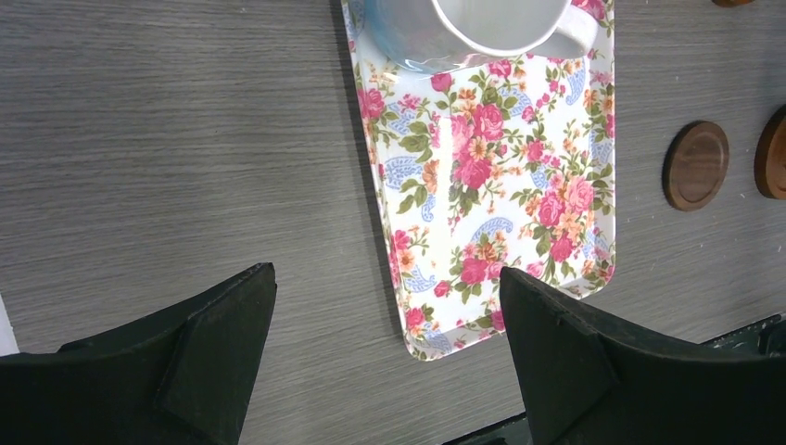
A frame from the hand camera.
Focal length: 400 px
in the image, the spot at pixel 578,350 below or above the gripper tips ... Below.
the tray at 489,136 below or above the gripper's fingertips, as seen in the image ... Above.
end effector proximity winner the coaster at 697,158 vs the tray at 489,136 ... The tray.
